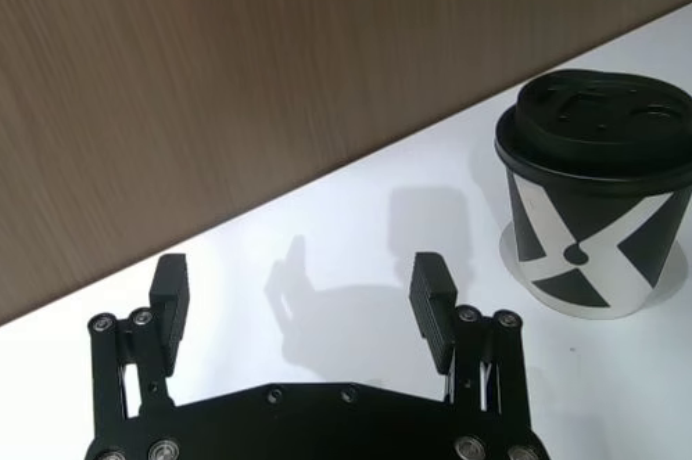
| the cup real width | 8.5 centimeters |
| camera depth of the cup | 21.4 centimeters |
